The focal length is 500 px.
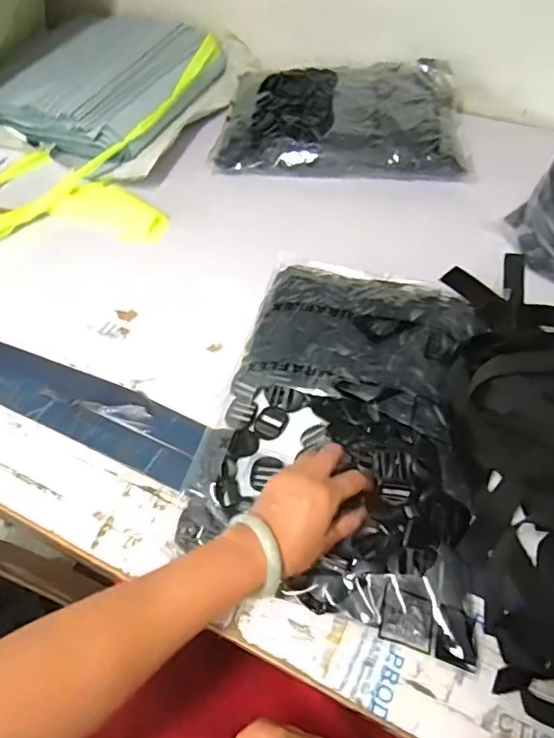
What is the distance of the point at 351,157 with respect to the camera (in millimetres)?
754

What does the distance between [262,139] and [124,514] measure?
58.2 cm

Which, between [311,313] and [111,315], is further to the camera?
[111,315]

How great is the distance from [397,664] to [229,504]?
0.200m

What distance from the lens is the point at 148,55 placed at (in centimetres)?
91.0

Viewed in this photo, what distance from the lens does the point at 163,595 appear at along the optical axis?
0.356 metres

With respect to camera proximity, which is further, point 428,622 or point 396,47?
point 396,47

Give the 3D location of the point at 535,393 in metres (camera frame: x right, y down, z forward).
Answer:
(0.234, 0.022, 0.456)

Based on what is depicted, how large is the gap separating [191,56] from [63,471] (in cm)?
76.8

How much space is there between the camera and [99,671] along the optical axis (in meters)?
0.315

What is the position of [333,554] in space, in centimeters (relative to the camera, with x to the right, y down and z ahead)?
(5.2, 17.0, 46.1)

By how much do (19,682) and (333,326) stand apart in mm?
421

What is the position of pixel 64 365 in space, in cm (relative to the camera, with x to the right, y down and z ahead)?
(-25.9, -0.4, 61.3)

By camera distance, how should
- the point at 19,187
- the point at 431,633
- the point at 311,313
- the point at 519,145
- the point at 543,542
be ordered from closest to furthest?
the point at 431,633, the point at 543,542, the point at 311,313, the point at 519,145, the point at 19,187

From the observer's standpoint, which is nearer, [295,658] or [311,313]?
[295,658]

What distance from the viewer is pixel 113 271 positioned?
2.289ft

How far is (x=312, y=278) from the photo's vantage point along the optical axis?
0.622 m

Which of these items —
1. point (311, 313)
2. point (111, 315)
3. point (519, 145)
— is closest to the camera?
point (311, 313)

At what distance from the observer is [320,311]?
577 mm

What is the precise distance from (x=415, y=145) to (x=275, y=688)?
719 mm

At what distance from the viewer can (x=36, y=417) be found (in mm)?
568

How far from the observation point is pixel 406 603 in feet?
1.377
